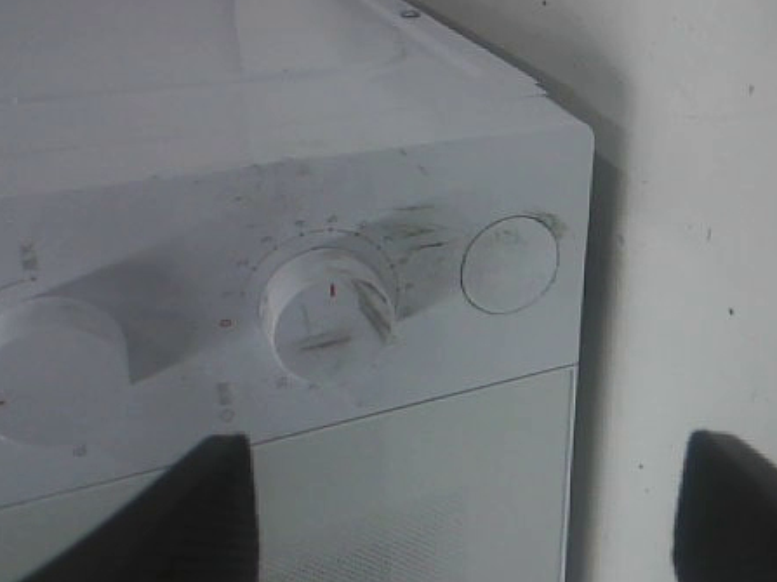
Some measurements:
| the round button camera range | 0.285m |
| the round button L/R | right |
